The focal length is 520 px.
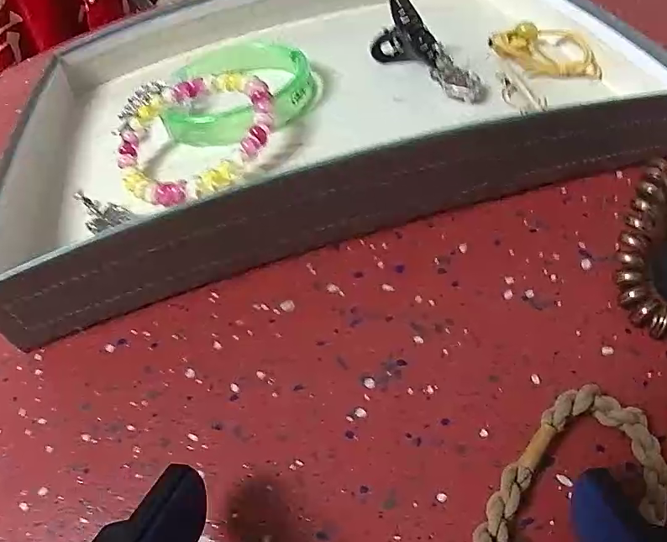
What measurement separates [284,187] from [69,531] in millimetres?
120

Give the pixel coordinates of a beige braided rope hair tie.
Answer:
(573, 498)

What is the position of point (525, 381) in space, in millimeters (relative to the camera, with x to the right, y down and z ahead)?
(53, 30, 134)

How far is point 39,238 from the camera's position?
201 mm

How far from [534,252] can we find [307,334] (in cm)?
7.9

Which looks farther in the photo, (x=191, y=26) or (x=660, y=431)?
(x=191, y=26)

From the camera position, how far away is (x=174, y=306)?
16.9 cm

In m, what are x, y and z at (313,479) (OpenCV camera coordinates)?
(-0.006, 0.053, 0.125)

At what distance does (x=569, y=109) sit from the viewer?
0.154 metres

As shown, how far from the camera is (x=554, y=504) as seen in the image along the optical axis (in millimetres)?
110

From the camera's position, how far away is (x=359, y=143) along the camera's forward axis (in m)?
0.206

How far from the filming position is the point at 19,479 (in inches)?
5.34

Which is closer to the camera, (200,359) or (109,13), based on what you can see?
(200,359)

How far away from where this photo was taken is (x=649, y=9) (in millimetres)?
303

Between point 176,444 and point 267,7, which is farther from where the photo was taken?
point 267,7

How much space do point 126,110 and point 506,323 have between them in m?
0.213

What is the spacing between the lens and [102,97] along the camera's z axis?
0.288m

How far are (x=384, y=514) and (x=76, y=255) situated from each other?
0.379 feet
